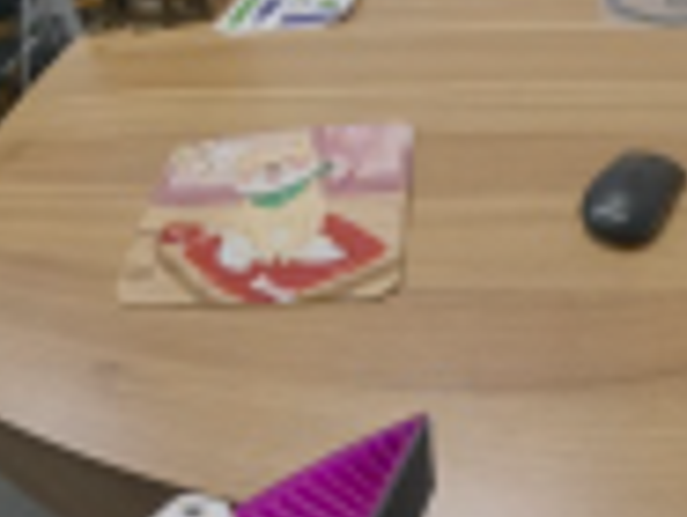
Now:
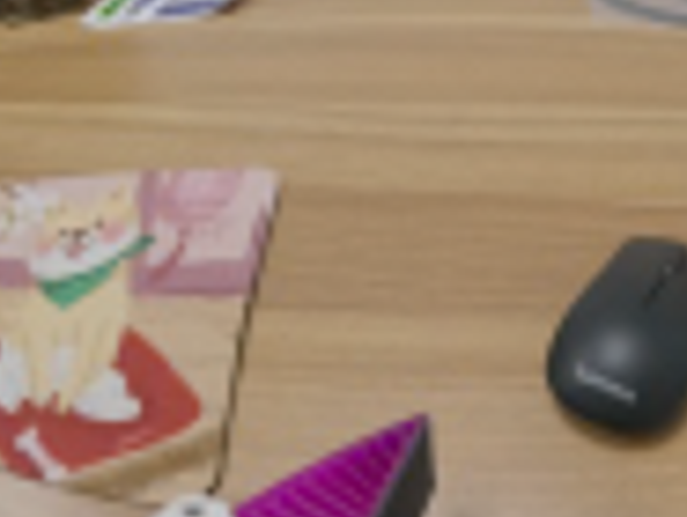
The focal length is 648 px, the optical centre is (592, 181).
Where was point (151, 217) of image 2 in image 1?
[327, 153]
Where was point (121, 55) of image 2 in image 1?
[263, 53]
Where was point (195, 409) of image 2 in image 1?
[384, 248]
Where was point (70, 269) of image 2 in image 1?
[272, 187]
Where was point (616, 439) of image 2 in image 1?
[618, 248]
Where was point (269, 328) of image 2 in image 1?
[423, 205]
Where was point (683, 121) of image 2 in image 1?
[661, 88]
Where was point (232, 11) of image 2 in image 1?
[345, 21]
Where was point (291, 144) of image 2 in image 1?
[415, 108]
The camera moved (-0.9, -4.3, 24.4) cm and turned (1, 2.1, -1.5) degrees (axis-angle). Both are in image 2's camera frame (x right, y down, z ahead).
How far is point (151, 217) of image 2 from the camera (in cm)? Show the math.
Match in image 1: (327, 153)
Lens distortion: too large to triangulate
Depth by eye: about 30.7 cm
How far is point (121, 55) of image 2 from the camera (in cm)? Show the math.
Match in image 1: (263, 53)
Lens distortion: too large to triangulate
Depth by eye: about 44.5 cm
